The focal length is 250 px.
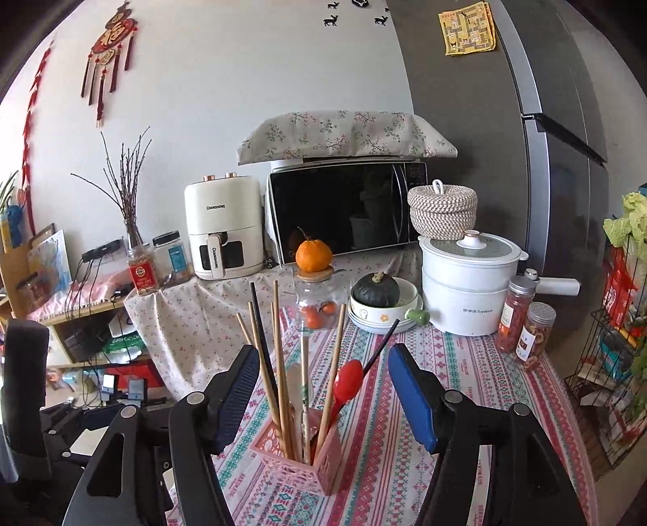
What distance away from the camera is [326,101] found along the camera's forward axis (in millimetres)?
767

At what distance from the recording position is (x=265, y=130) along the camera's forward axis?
483 mm

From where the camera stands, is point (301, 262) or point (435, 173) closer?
point (301, 262)

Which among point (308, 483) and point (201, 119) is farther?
point (201, 119)

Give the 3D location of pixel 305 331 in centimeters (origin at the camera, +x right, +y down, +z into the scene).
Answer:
(-4.5, 10.7, 55.7)

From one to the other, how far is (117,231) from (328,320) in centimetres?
95.1

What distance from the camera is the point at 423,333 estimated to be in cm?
50.2

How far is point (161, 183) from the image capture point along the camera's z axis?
743 millimetres

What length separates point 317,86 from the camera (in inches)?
28.97

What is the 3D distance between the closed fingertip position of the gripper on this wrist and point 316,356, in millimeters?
366

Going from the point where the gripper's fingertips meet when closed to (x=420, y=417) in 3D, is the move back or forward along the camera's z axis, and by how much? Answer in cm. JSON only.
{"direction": "back", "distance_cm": 5.3}

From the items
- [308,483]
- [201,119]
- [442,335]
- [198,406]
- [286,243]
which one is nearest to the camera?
[198,406]

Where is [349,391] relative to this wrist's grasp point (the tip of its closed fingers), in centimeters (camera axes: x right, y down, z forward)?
(2.1, 6.3, 8.9)

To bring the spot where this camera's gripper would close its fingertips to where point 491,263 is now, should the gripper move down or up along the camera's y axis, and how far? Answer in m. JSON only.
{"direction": "up", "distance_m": 0.074}

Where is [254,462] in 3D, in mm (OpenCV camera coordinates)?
(-99, 247, 272)

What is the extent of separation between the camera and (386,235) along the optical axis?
693mm

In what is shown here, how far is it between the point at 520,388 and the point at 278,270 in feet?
2.17

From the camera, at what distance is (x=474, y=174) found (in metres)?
0.63

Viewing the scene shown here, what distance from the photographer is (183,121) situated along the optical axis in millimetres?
679

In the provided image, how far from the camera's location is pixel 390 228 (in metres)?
0.69

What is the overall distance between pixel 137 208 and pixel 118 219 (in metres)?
0.13

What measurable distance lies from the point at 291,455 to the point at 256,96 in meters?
1.04

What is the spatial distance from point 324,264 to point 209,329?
42.4 centimetres

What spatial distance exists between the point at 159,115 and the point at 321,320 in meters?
0.98

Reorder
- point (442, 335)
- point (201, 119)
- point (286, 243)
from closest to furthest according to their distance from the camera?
point (442, 335) → point (286, 243) → point (201, 119)

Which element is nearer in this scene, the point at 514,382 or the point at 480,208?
the point at 514,382

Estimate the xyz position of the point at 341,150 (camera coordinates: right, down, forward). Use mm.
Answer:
(39, -329, 549)
